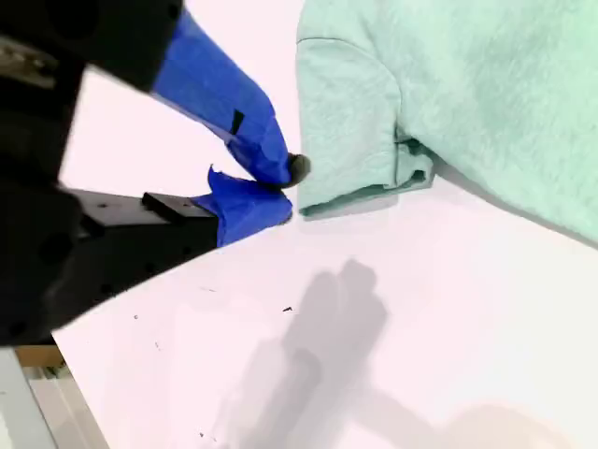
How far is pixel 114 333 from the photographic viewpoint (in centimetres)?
23.9

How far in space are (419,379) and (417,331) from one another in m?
0.019

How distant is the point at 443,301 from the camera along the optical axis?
0.148m

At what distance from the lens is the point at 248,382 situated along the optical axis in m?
0.185

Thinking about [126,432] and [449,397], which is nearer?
[449,397]

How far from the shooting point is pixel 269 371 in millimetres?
180

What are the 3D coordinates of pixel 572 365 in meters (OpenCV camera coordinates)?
(0.093, 0.046, 0.125)

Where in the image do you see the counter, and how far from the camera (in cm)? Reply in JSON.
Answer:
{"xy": [420, 309], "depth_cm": 15.2}

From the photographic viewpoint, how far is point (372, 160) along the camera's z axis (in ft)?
0.518

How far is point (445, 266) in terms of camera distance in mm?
149

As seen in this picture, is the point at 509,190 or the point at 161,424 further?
the point at 161,424

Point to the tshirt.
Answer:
[466,83]

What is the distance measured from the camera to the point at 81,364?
252 millimetres

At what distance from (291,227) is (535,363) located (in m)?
0.116

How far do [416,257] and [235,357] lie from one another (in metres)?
0.105

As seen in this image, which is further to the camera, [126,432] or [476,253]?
[126,432]

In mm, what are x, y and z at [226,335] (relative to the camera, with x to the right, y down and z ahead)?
(-40, 56, 196)

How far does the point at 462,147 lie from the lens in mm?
143

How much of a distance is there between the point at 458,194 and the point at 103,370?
24.0 centimetres
